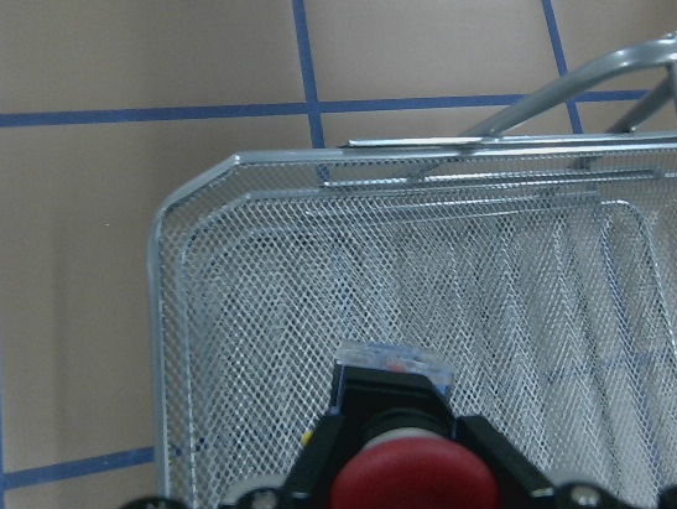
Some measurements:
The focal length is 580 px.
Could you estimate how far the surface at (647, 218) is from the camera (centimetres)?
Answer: 44.1 cm.
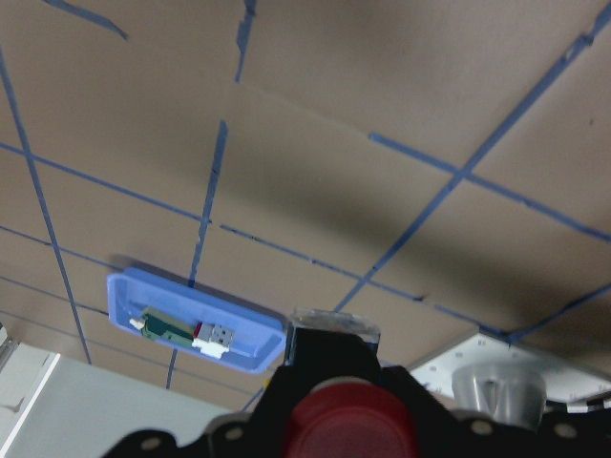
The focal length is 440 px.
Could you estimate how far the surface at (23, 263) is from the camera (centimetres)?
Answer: 85.2 cm.
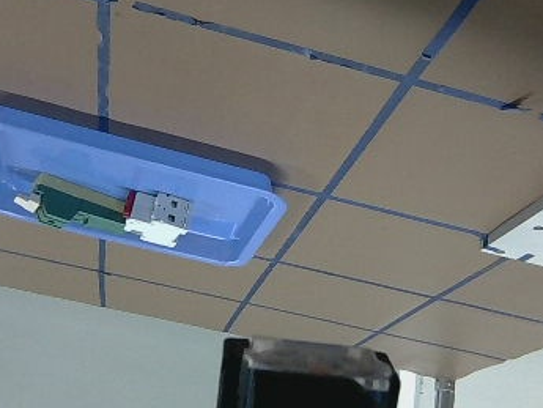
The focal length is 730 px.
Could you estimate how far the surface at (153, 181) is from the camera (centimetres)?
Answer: 81.9 cm.
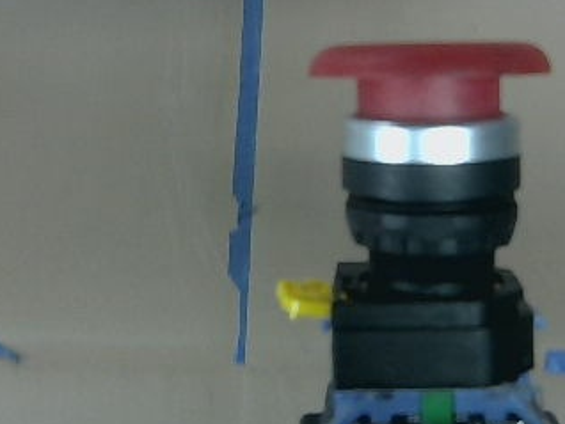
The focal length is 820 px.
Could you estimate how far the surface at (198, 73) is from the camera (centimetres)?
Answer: 41.1 cm.
